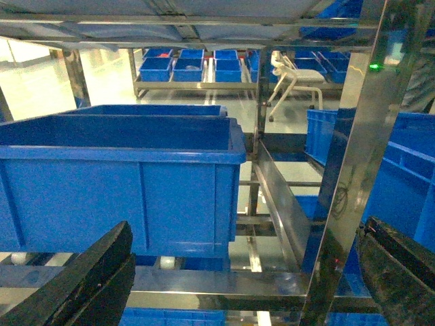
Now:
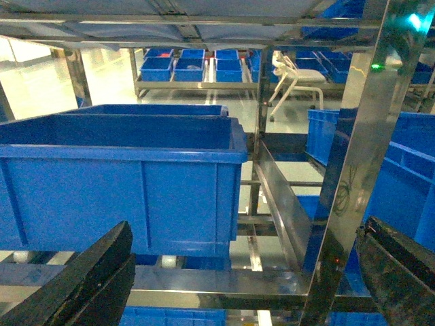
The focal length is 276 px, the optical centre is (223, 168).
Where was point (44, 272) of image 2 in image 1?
[42, 274]
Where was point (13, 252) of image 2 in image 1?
[11, 254]
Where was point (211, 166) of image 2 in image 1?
[210, 166]
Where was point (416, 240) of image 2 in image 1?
[416, 239]
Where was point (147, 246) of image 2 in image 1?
[145, 247]
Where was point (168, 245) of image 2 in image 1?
[167, 246]
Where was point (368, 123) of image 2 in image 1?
[366, 123]
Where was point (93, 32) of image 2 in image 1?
[91, 32]
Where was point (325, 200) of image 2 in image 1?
[324, 200]
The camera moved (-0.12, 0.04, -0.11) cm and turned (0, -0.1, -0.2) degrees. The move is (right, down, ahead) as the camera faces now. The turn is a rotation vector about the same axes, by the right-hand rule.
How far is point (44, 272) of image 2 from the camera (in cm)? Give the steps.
Same point in image 1: (42, 274)
Lens distortion: small
Corrected for the turn = (42, 274) rotated by (0, 0.1, 0.2) degrees = (42, 273)
Parallax in x = 42 - 44 = -2 px, too small to triangulate
Estimated depth ≈ 39.3 cm
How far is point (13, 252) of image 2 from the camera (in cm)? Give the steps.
Same point in image 1: (11, 254)
Lens distortion: small
Corrected for the turn = (11, 254) rotated by (0, 0.1, 0.2) degrees = (11, 253)
Parallax in x = 11 - 13 = -2 px, too small to triangulate
Estimated depth ≈ 43.0 cm
